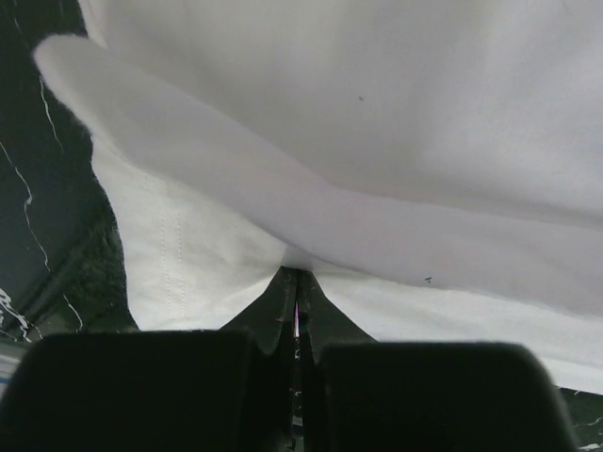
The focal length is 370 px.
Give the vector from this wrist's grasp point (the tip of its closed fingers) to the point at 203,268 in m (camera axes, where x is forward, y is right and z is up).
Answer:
(0.003, -0.039, 0.003)

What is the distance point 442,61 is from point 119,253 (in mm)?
148

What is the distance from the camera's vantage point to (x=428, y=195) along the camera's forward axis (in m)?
0.116

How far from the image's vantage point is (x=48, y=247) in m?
0.169

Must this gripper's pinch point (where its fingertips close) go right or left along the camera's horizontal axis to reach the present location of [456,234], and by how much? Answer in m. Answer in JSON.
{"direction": "right", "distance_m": 0.055}

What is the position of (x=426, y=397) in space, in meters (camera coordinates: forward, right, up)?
(0.031, 0.010, -0.014)

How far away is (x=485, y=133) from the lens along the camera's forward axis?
0.320 ft

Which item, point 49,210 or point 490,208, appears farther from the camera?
point 49,210

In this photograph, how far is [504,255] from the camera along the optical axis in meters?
0.127

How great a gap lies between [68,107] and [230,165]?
0.053 m

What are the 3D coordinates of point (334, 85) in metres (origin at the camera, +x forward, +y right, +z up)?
(0.095, 0.008, 0.037)

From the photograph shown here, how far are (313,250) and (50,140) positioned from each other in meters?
0.098

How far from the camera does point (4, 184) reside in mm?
142

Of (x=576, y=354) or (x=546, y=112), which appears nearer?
(x=546, y=112)

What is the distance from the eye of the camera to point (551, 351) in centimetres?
16.0

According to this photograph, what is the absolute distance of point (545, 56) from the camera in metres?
0.083

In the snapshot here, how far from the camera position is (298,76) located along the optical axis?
0.095m

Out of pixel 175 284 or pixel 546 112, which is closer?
pixel 546 112

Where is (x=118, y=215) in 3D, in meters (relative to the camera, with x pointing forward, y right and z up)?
(0.140, -0.071, 0.005)

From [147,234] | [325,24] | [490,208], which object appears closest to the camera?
[325,24]

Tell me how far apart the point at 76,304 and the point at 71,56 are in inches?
5.99

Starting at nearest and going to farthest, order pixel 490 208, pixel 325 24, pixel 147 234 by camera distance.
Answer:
pixel 325 24 → pixel 490 208 → pixel 147 234

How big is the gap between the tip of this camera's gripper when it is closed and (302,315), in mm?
55

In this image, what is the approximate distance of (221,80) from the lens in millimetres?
99

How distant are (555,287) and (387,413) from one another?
0.130 metres

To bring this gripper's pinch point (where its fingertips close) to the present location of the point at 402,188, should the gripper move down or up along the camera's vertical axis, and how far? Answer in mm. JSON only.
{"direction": "up", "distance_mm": 32}

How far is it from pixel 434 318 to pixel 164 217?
4.59 inches
